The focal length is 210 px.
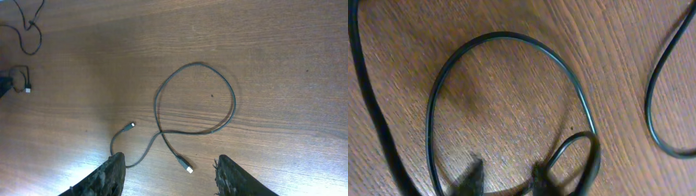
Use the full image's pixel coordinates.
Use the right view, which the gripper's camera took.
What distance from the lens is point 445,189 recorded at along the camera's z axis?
0.371 ft

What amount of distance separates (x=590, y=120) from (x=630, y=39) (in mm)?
56

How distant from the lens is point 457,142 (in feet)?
0.36

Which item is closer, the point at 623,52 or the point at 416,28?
the point at 416,28

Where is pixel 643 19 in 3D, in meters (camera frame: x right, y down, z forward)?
(0.075, -0.049, 0.132)

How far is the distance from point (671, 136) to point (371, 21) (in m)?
0.20

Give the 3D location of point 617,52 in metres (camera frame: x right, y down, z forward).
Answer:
(0.058, -0.028, 0.131)

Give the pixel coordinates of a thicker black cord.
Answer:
[360, 76]

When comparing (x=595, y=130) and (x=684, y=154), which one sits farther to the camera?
(x=684, y=154)

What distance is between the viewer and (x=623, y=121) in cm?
14.3

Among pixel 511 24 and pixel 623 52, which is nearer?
pixel 511 24

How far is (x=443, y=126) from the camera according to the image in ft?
0.35

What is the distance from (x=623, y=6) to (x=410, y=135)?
13.9 cm

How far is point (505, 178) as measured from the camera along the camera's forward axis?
12.3 cm

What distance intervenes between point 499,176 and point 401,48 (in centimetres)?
8.5

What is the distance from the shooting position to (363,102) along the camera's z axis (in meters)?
0.09

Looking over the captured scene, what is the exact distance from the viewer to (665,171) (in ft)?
0.54

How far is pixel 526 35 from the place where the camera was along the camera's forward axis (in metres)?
0.11
